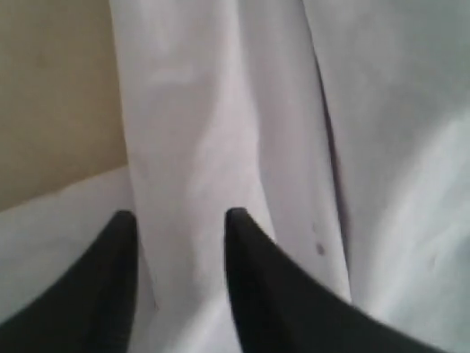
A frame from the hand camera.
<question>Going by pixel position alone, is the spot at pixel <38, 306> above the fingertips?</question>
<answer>No</answer>
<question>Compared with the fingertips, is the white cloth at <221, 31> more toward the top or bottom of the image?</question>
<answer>Top</answer>
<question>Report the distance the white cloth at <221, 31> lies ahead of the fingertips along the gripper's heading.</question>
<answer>9.9 centimetres</answer>
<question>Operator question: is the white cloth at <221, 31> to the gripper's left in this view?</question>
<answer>No</answer>
